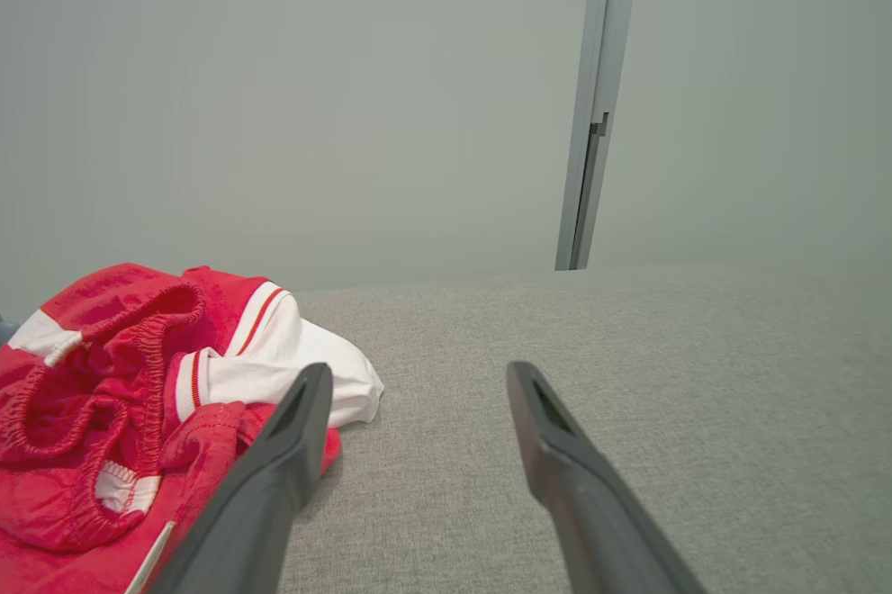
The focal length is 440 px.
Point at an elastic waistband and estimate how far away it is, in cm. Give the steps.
Location: (153, 361)
Edges: (21, 387), (164, 424)
Span in pixels = √((164 - 21)² + (424 - 387)²) = 148 px
Physical span ≈ 7.0 cm
Depth = focal length · physical span / span in pixels = 440 · 7.0 / 148 = 20.8 cm
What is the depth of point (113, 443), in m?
0.226
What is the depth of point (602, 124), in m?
0.703
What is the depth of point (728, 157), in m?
0.744
